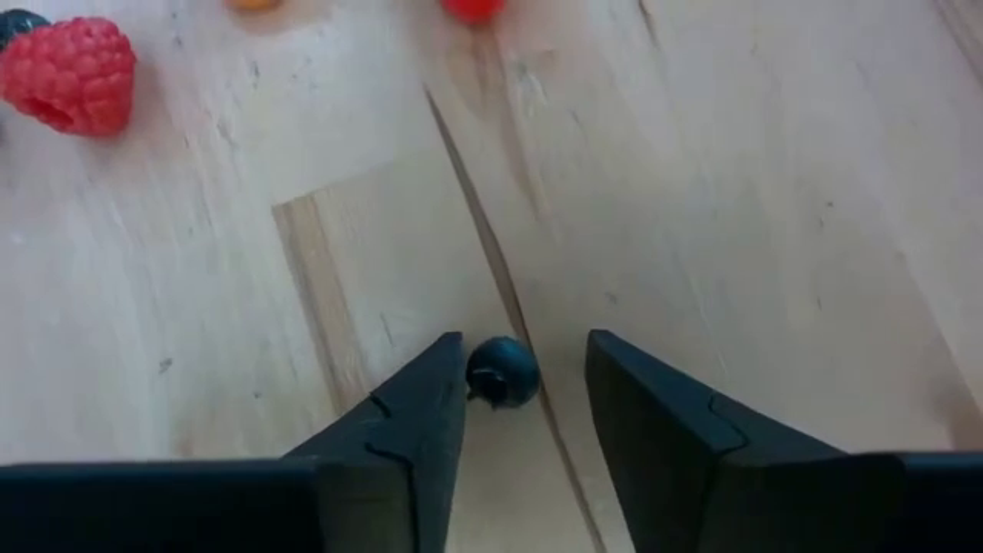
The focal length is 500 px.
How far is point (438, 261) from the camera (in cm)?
11.2
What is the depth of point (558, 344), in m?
0.109
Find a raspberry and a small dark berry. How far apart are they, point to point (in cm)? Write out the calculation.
Raspberry: pixel (68, 76), depth: about 10.4 cm
Small dark berry: pixel (503, 370), depth: about 10.4 cm
Gap in the image plane: about 11.0 cm
Depth gap = 10.4 - 10.4 = 0.0 cm
Total distance = sqrt(gap in the image plane^2 + depth gap^2) = sqrt(11.0^2 + 0.0^2) = 11.0 cm
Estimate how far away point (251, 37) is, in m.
0.120
